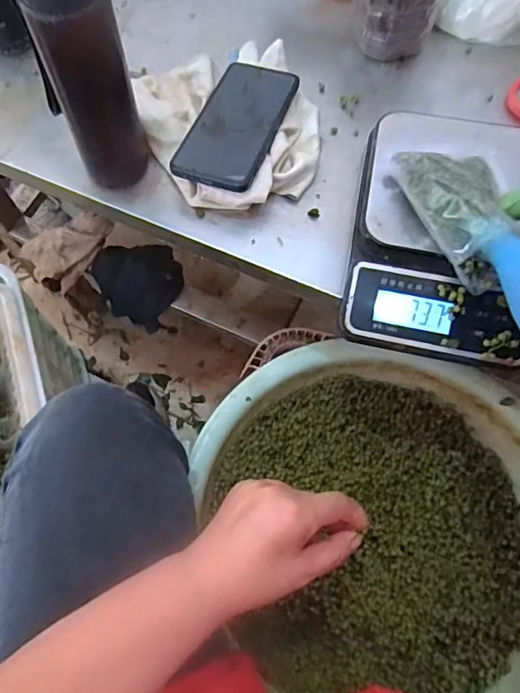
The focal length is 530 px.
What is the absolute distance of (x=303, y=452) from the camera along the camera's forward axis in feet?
1.862

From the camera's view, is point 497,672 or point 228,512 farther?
point 497,672

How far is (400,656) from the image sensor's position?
52.7 centimetres

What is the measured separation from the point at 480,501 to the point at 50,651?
44.4 cm

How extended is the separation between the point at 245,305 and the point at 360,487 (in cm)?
45.9

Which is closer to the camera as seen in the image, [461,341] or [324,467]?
[461,341]

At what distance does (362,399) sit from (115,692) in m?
0.374

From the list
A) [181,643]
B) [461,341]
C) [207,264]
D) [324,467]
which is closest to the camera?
[181,643]

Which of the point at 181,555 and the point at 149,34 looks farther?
the point at 149,34

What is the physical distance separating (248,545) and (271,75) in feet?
1.432

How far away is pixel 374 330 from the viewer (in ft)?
1.443

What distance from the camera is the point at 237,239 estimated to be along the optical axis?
1.605 ft

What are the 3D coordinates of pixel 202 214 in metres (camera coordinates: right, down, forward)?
(-0.055, -0.127, 0.499)

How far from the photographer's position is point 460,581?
55.9cm

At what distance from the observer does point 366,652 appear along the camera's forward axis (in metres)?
0.523

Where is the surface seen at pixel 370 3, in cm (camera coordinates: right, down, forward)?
(11.1, -34.7, 52.5)

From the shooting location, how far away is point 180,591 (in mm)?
343

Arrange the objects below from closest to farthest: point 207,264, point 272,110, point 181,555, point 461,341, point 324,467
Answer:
point 181,555, point 461,341, point 272,110, point 324,467, point 207,264

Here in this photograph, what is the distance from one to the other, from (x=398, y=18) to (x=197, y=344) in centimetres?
57.2

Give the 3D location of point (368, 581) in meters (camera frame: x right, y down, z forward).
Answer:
(0.105, 0.228, 0.539)

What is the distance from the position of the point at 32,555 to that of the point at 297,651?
0.289 meters

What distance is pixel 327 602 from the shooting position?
521 mm

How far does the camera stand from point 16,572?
14.34 inches
